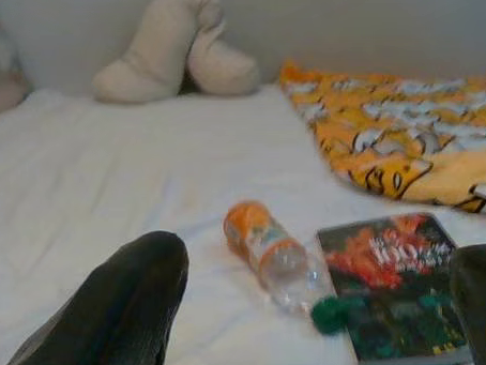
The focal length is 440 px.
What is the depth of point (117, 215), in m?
0.59
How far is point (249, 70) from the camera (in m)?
1.22
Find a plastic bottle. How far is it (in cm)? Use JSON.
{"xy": [292, 274], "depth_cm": 43.0}
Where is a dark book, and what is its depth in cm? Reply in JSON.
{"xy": [388, 262], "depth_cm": 45.8}
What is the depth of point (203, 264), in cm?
47.5
